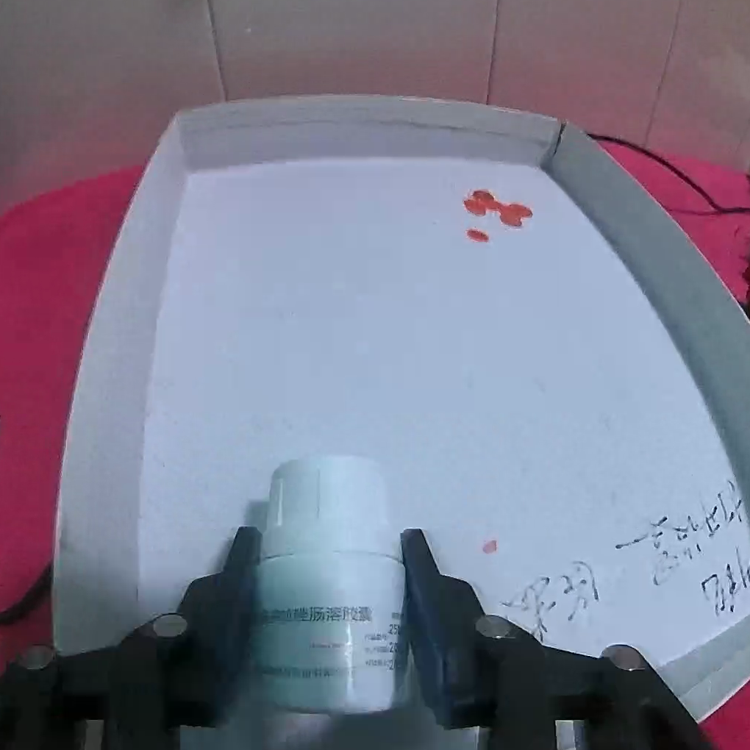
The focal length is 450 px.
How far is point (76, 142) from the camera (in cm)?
22.4
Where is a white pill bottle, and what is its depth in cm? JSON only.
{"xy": [333, 585], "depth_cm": 9.0}
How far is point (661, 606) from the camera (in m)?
0.11
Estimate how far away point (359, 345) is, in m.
0.17
